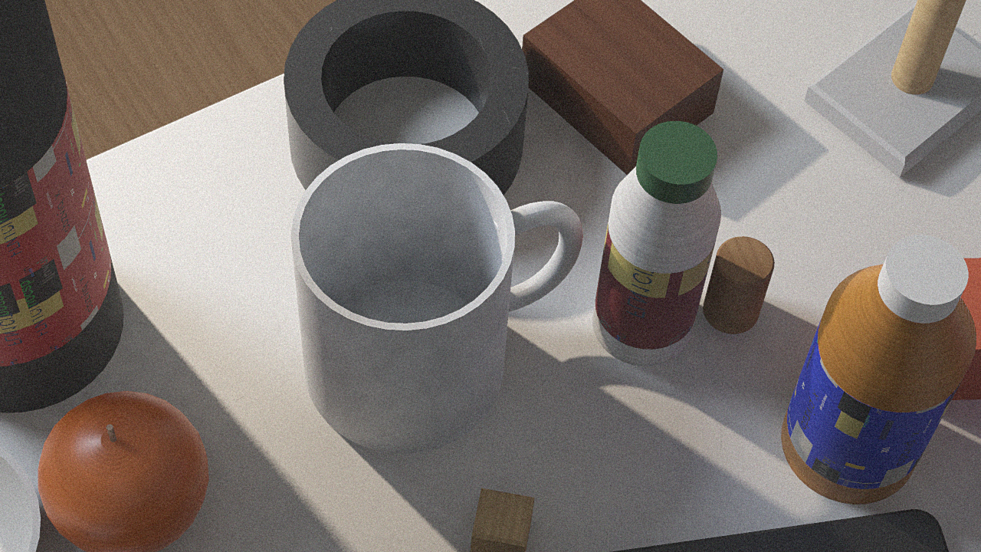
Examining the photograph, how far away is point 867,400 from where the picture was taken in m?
0.688

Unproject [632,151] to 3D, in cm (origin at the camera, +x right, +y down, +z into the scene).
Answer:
(6.5, -5.7, 82.7)

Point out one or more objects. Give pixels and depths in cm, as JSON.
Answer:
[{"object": "bottle", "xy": [880, 372], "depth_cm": 67.5}, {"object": "block", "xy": [501, 522], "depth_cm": 72.4}]

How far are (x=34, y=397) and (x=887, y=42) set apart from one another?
431mm

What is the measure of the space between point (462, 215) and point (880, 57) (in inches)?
9.68

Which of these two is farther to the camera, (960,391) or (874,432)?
(960,391)

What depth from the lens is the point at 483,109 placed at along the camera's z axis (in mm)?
801

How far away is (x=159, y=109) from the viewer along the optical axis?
2.026 meters

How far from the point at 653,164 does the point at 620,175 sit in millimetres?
154

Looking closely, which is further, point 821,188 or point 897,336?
point 821,188

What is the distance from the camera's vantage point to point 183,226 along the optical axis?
0.820 meters

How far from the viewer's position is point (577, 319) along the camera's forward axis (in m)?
0.801

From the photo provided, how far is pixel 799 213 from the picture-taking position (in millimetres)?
836

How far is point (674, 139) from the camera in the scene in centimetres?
69.7

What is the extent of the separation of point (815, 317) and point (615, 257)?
12.0 centimetres

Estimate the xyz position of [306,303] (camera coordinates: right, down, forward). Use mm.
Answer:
(-71, 11, 701)

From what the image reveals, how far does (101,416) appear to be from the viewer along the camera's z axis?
27.56 inches

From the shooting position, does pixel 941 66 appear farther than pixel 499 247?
Yes
